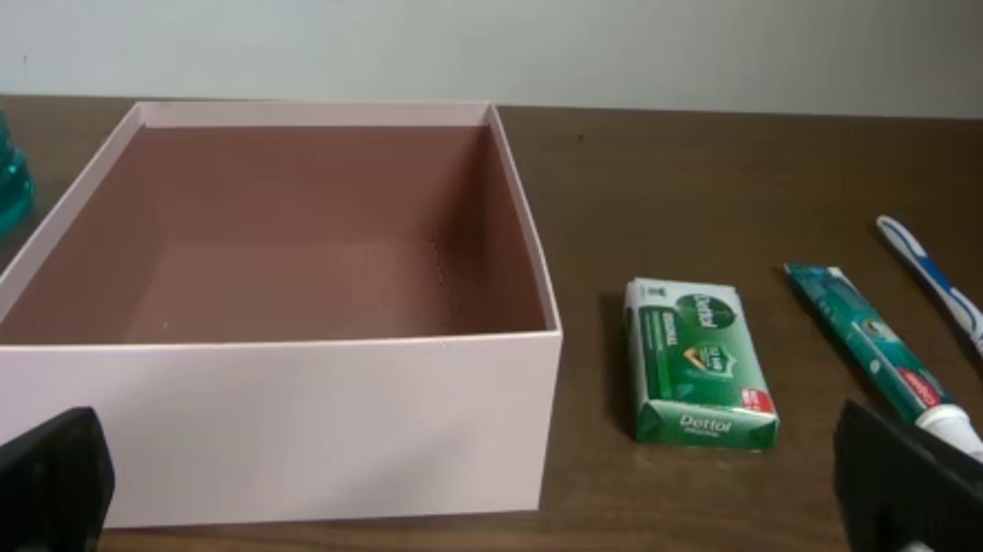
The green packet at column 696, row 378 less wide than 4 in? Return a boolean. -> True
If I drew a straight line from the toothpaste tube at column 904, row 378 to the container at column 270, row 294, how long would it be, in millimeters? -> Around 313 mm, point to point.
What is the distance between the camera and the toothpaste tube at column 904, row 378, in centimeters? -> Roughly 32.0 cm.
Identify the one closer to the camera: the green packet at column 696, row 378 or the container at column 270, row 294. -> The green packet is closer.
